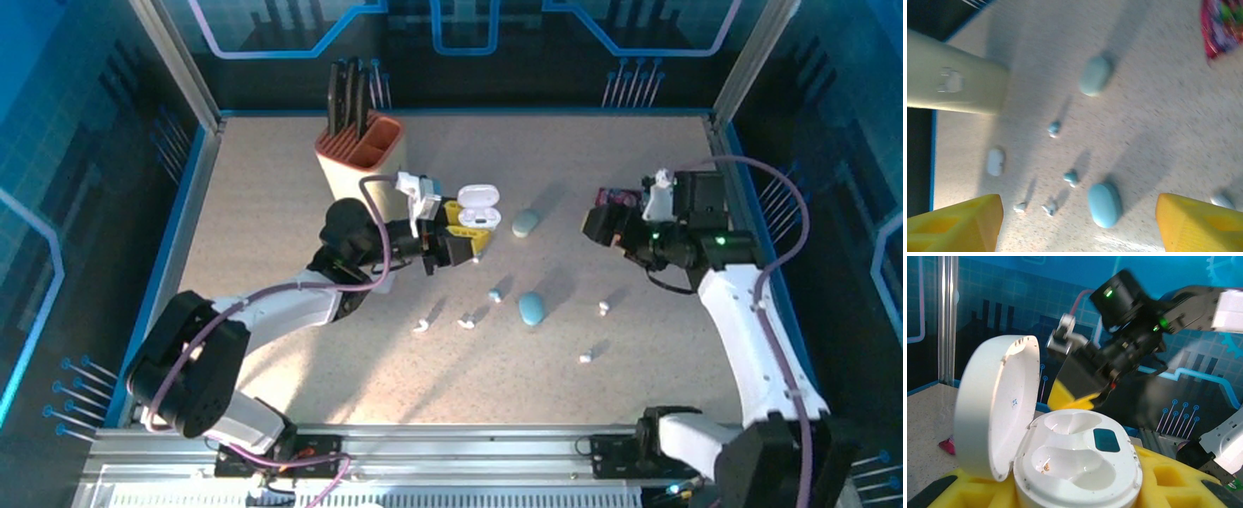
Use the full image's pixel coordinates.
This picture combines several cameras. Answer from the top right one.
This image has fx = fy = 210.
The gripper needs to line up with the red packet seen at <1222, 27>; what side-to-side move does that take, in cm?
14.3 centimetres to the right or so.
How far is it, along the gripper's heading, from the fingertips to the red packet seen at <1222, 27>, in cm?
Looks like 15.7 centimetres.
